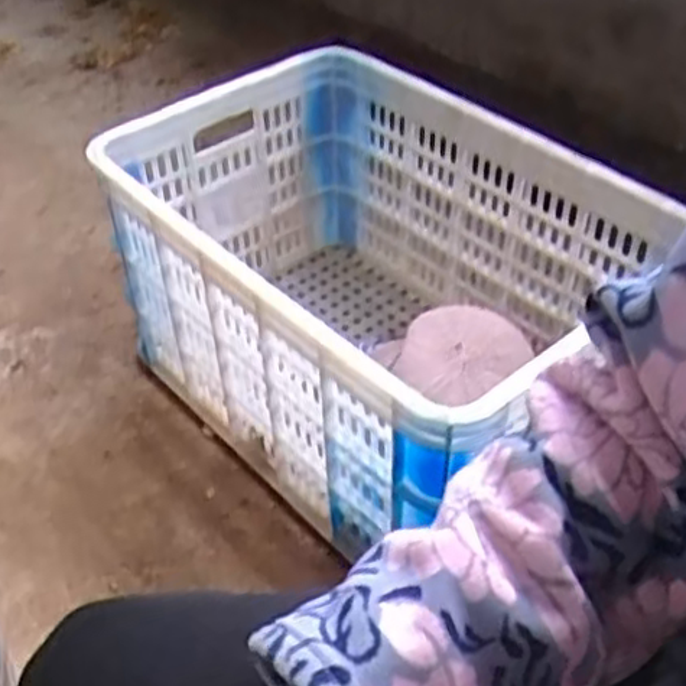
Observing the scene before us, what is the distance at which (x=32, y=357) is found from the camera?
3.465 ft

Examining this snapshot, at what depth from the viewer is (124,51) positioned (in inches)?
63.33

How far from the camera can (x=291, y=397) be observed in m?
0.792

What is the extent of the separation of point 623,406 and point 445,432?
0.867 feet

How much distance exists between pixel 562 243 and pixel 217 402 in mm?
402

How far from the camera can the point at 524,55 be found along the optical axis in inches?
53.19

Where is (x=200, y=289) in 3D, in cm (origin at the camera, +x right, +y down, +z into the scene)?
(-13.4, -5.0, 82.2)

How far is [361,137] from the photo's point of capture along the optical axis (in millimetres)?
1067

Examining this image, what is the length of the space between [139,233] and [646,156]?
2.697 feet

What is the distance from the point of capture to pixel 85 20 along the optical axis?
5.556ft

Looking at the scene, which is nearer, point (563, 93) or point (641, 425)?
point (641, 425)

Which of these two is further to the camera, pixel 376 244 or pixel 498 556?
pixel 376 244

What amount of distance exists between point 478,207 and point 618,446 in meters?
0.633

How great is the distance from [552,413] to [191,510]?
57.8cm

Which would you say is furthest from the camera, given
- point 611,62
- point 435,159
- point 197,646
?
point 611,62

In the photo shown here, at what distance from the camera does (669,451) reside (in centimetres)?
35.0

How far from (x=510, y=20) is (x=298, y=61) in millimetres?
484

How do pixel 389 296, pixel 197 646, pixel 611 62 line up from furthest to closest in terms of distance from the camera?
1. pixel 611 62
2. pixel 389 296
3. pixel 197 646

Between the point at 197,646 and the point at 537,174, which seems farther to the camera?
the point at 537,174

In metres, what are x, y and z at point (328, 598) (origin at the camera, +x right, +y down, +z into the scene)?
(-0.006, 0.105, 0.364)

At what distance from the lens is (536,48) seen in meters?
1.342

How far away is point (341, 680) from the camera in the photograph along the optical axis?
309 mm

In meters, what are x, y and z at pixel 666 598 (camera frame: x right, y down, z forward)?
(0.135, 0.107, 0.369)
